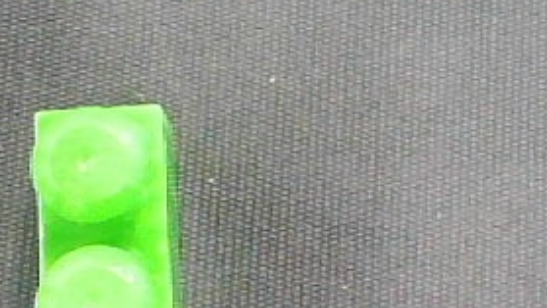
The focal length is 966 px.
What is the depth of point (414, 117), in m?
0.263
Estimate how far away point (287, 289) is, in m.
0.256
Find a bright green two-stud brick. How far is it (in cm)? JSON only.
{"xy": [104, 241], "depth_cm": 21.4}
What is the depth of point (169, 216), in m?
0.228
